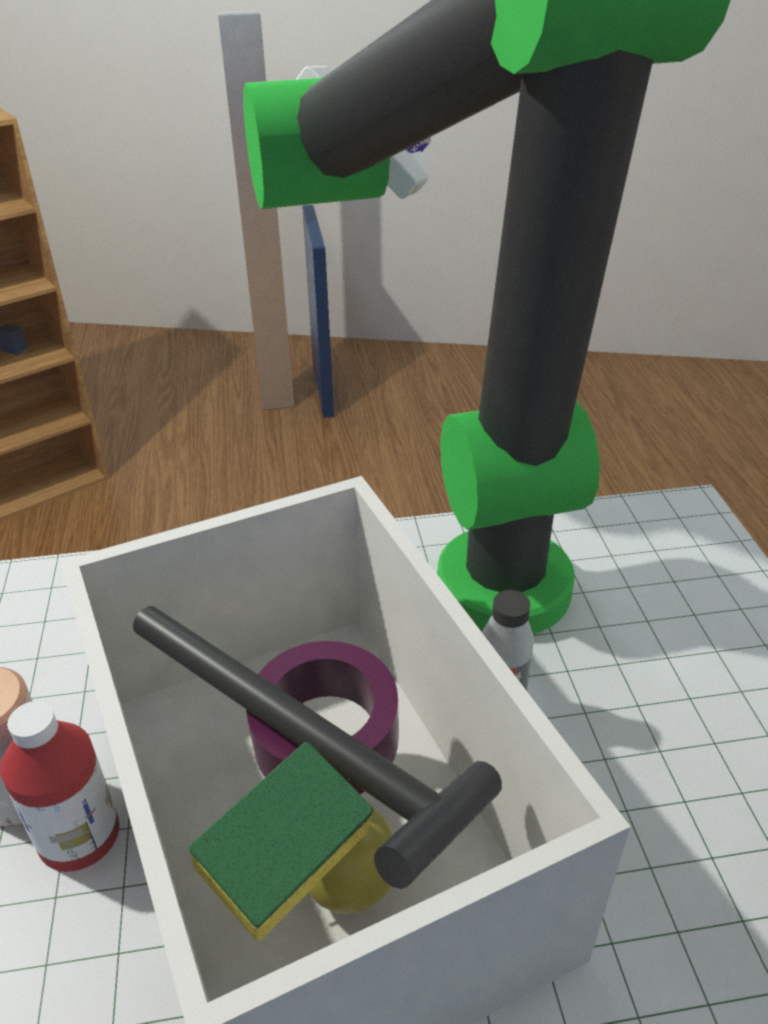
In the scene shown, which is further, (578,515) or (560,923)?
(578,515)

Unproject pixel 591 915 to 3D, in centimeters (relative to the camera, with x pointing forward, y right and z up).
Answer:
(55.7, 13.3, -25.9)

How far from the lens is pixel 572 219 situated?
1.926ft

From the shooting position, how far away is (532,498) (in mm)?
757

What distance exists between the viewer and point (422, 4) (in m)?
2.635

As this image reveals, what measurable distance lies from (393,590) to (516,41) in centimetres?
41.7

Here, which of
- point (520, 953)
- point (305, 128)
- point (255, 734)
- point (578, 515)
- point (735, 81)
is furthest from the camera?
point (735, 81)

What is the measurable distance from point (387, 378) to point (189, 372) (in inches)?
28.49

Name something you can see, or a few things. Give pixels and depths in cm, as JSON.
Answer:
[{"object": "bottle", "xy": [58, 789], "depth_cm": 60.4}]

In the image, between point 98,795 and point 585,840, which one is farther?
point 98,795

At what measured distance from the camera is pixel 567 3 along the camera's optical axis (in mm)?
475

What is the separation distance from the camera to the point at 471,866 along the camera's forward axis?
2.166 feet

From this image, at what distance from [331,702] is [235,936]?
0.218 metres

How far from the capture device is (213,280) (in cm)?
329.7

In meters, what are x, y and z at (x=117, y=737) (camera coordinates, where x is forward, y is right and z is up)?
(0.553, -0.170, -0.144)

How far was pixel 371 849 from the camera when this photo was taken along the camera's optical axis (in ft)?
1.958

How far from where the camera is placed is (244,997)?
1.412 feet

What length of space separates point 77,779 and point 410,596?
0.281 m
